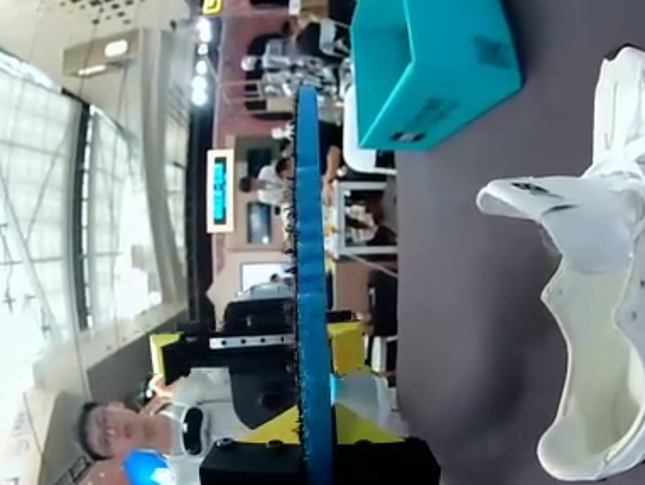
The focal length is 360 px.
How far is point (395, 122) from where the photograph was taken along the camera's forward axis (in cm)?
52.1

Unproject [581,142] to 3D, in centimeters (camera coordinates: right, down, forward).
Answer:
(24.4, -10.1, 26.3)

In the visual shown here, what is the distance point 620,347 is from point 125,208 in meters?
7.030

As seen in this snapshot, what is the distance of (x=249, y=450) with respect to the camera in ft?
0.244

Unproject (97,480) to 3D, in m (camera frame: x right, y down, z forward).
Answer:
(-2.588, 2.626, 2.749)

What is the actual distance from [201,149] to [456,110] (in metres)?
6.788

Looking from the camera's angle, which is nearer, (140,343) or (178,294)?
(140,343)

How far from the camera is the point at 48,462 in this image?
3.304 metres

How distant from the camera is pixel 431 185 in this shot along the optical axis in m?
0.683

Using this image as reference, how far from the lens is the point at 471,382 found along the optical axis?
0.495m

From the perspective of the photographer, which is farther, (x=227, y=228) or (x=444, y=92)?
(x=227, y=228)

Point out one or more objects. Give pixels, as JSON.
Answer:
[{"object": "insole", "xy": [309, 284]}, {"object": "shoe", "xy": [635, 284]}]

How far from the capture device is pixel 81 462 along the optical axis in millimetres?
3960

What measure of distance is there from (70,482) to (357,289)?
5.202m

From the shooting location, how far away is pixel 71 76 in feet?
16.278

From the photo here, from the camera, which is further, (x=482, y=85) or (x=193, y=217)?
(x=193, y=217)

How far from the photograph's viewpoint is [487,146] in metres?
0.453

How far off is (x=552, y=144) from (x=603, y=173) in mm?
187
